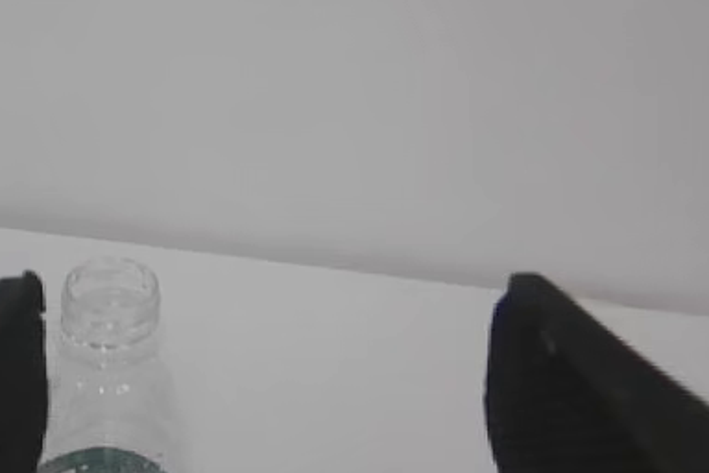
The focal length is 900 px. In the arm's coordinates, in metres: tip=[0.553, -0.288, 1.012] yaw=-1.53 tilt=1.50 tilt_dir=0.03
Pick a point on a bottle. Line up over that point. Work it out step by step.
Bottle: at (106, 449)
Spot straight below the gripper: below the picture
Gap right in the picture ≈ -0.030 m
Gap up in the picture ≈ 0.106 m
Picture right, in the arm's axes = (cos(yaw), sin(yaw)) = (cos(-1.53), sin(-1.53)) = (0.041, -0.999)
Picture up, in the arm's axes = (-sin(yaw), cos(yaw)) = (0.999, 0.041)
Move = gap right × picture right + gap up × picture up = -0.030 × (0.041, -0.999) + 0.106 × (0.999, 0.041) = (0.105, 0.034) m
Goal = tip + move = (0.553, -0.288) + (0.105, 0.034) = (0.658, -0.254) m
Length of the move = √(0.105² + 0.034²) = 0.110 m
Lined up already (within 0.02 m)? 0.110 ≥ 0.02, so no
